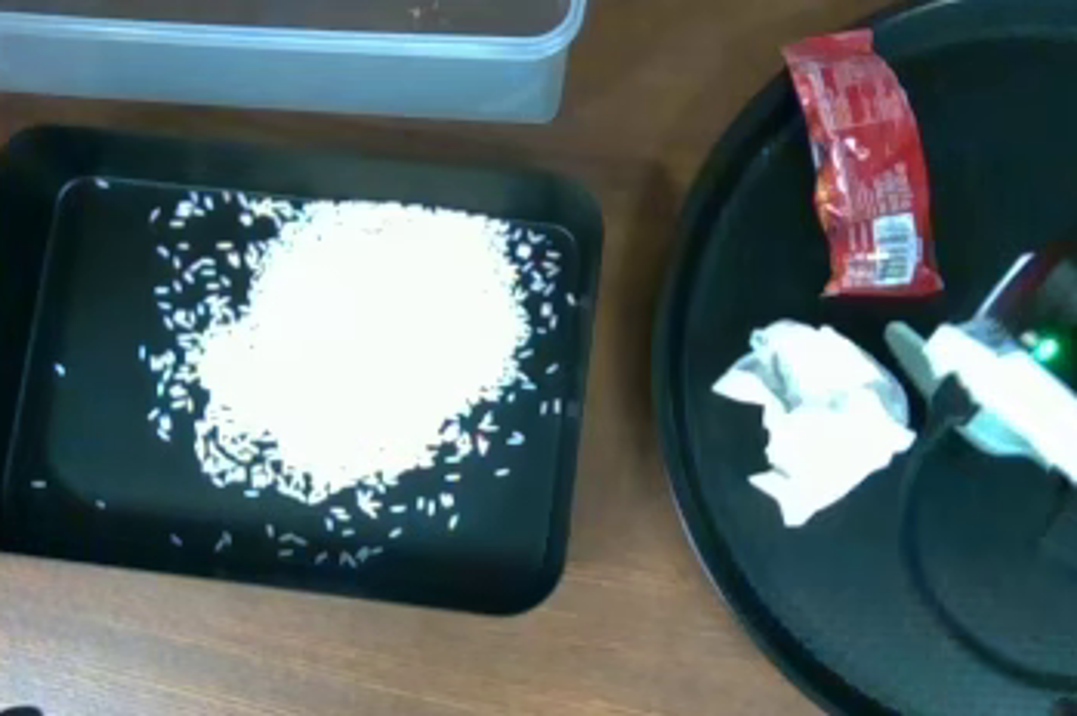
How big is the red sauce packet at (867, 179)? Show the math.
True span ≈ 11.8 cm
Edges: (841, 36), (888, 294)
Span in the image = √((888 − 841)² + (294 − 36)²) = 262 px
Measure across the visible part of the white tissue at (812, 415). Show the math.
True span ≈ 7.8 cm
Edges: (754, 338), (862, 480)
Span in the image = √((862 − 754)² + (480 − 338)²) = 178 px
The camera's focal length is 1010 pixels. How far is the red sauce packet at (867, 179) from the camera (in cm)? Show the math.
Depth = focal length × true span / span in the image = 1010 × 11.8 / 262 = 45.5 cm
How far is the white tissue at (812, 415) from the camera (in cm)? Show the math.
Depth = focal length × true span / span in the image = 1010 × 7.8 / 178 = 44.3 cm
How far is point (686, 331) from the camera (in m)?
0.45
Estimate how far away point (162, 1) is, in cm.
48.6
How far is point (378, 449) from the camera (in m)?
0.45
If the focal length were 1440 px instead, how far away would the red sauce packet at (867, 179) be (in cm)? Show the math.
Depth = focal length × true span / span in the image = 1440 × 11.8 / 262 = 64.9 cm
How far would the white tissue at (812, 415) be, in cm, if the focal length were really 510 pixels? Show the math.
Depth = focal length × true span / span in the image = 510 × 7.8 / 178 = 22.3 cm
